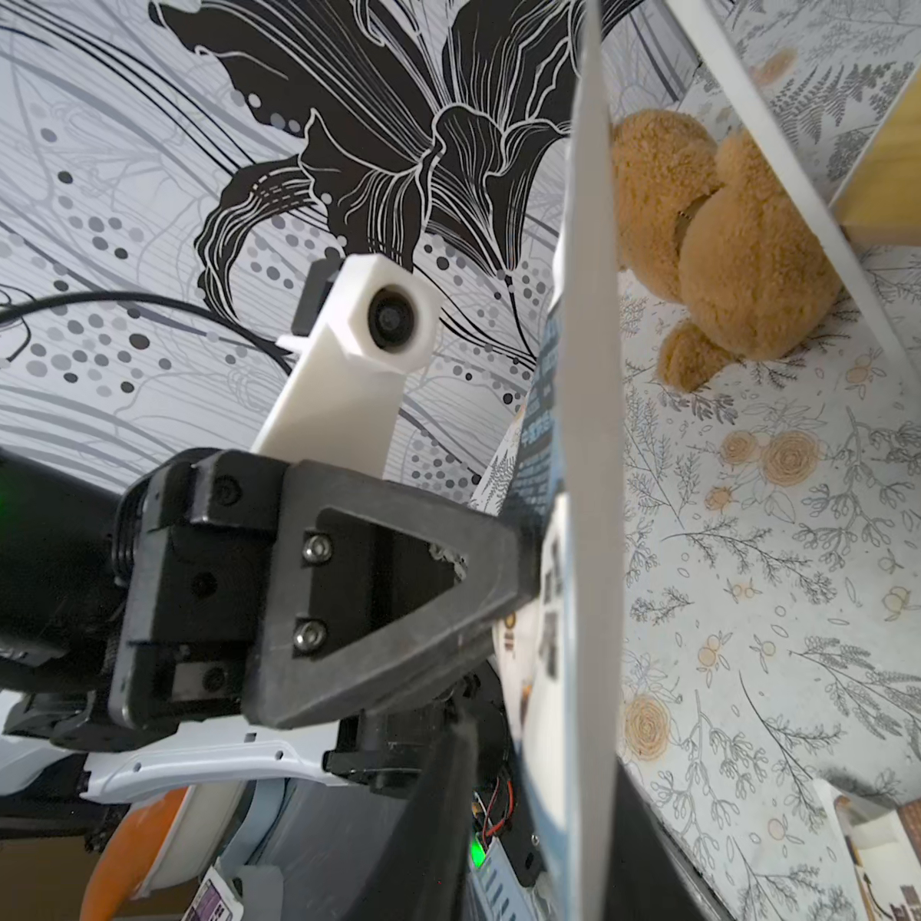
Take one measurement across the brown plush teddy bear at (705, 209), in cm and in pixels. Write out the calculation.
Actual span: about 20.4 cm
Edges: (668, 111), (762, 359)
Span in the image = sqrt((762 - 668)^2 + (359 - 111)^2) = 265 px
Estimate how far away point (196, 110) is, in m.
0.481
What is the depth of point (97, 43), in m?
0.438
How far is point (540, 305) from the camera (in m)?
0.711
